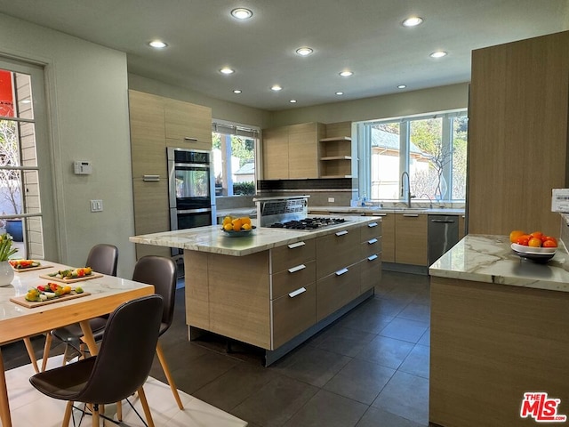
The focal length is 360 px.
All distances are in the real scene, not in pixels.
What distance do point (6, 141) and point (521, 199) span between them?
3949mm

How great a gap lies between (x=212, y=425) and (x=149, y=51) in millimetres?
3410

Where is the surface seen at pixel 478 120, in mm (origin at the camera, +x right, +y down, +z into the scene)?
(1318, -630, 2426)

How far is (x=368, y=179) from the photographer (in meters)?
6.20

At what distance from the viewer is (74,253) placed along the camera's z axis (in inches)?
131

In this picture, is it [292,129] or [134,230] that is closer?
[134,230]

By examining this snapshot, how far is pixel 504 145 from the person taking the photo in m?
2.35

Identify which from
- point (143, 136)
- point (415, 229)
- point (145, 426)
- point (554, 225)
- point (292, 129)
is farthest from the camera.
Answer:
point (292, 129)

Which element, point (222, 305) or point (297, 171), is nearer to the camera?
point (222, 305)

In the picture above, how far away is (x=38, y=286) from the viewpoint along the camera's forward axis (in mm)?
1830

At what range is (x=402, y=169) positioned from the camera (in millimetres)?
5832

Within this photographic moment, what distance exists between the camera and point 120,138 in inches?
144

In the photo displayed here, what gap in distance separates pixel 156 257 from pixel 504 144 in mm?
2371

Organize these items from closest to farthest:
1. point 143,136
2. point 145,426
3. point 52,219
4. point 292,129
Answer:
point 145,426 → point 52,219 → point 143,136 → point 292,129

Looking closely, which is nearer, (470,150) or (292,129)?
(470,150)

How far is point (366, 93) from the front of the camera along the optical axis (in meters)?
5.55

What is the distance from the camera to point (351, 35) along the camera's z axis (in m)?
3.31

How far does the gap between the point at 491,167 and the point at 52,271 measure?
9.48 ft

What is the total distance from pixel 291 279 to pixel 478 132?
164 cm

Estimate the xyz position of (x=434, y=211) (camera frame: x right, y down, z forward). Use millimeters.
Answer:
(2021, -30, 4824)

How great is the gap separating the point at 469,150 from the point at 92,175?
3263 millimetres

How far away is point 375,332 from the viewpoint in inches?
121

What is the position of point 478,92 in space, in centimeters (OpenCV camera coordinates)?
(131, -81, 241)
